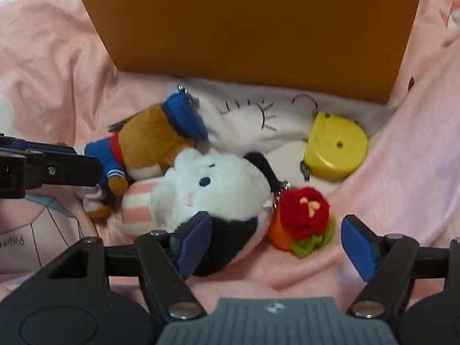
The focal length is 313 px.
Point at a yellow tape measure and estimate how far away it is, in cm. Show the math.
Location: (335, 147)
Edges: (308, 140), (364, 158)
Apparent size = √((364 - 308)² + (158 - 140)²) = 59 px
Actual size ≈ 4.9 cm
Depth = focal length × actual size / apparent size = 313 × 4.9 / 59 = 26.0 cm
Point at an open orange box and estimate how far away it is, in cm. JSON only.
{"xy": [258, 29], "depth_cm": 23.6}
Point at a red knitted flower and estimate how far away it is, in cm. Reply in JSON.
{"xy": [303, 212], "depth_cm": 20.0}
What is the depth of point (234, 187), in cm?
18.6
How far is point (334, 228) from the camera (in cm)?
21.8
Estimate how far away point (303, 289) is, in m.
0.194
